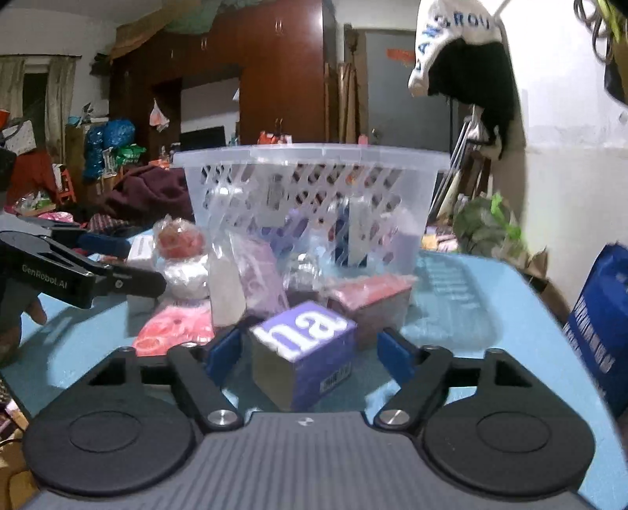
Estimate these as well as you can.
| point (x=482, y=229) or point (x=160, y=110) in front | Point (x=482, y=229). |
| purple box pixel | (x=311, y=354) |
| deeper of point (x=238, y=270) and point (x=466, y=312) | Point (x=466, y=312). |
